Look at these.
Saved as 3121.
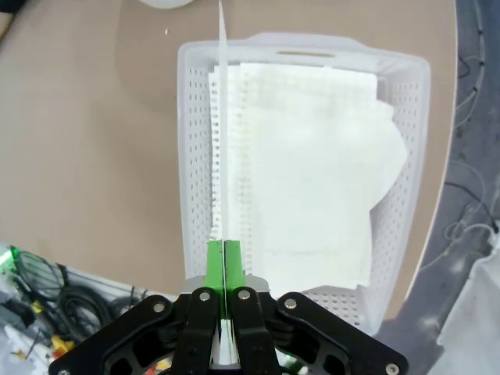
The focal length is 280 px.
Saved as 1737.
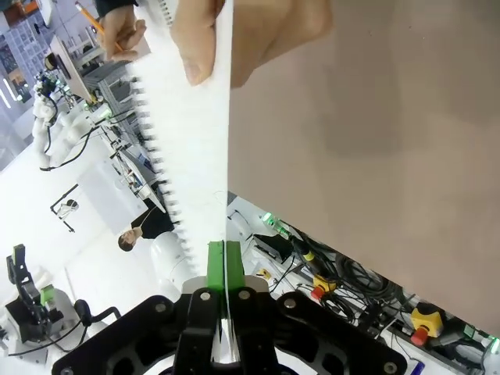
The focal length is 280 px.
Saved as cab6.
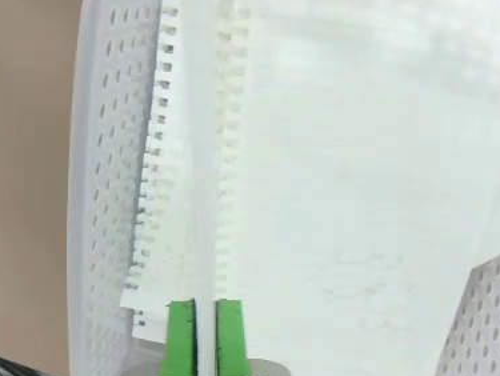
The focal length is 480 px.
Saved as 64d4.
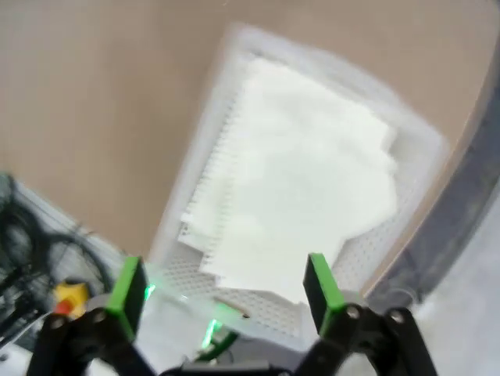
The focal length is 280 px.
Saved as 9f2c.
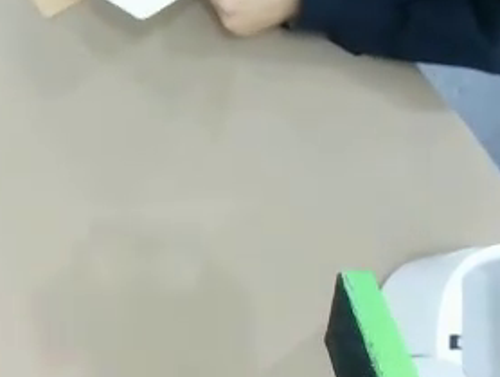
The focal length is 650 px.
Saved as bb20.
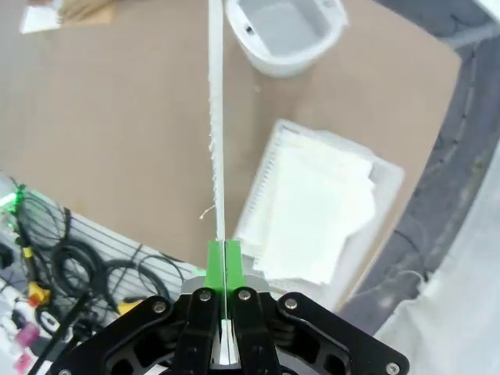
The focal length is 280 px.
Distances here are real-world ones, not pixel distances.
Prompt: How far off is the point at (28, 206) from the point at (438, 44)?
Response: The distance is about 1128 millimeters.

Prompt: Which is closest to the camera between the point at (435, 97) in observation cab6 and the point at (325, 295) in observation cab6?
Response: The point at (435, 97) in observation cab6 is nearer the lens.

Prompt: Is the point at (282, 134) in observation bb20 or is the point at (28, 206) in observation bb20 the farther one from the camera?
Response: It's the point at (28, 206) in observation bb20.

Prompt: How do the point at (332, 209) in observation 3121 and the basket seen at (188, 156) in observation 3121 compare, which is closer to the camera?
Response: The basket seen at (188, 156) in observation 3121, it seems.

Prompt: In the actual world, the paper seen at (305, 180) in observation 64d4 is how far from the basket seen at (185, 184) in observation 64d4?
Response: Roughly 129 millimeters.

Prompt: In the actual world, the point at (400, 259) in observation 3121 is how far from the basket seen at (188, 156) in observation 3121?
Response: roughly 221 millimeters

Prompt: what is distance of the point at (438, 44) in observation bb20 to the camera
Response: Close to 388 millimeters.

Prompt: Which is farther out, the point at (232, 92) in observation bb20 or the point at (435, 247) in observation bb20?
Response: The point at (435, 247) in observation bb20, it's more distant.

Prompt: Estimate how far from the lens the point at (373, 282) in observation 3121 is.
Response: About 294 millimeters.

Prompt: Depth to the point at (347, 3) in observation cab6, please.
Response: Estimated at 197 millimeters.

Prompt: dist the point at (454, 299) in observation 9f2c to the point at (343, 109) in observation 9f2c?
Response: My estimate is 216 millimeters.

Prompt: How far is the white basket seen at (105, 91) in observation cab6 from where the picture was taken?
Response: 173 millimeters, roughly.

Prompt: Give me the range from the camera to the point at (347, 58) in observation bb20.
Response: I'd estimate 417 millimeters.

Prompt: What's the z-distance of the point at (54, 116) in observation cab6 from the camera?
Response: Estimated at 243 millimeters.

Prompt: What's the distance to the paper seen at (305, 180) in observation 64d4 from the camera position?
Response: 308 millimeters or so.

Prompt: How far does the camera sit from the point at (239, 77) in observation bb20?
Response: The camera is 440 millimeters from the point at (239, 77) in observation bb20.

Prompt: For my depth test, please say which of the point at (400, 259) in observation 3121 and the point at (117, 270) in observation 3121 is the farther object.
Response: The point at (117, 270) in observation 3121 sits farther back.

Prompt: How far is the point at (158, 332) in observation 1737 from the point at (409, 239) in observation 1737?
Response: Approximately 328 millimeters.

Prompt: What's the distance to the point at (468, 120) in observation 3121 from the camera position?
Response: Looks like 976 millimeters.

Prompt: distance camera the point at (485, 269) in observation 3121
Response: Somewhere near 1040 millimeters.

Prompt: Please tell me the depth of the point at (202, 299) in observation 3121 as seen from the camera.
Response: 104 millimeters, roughly.

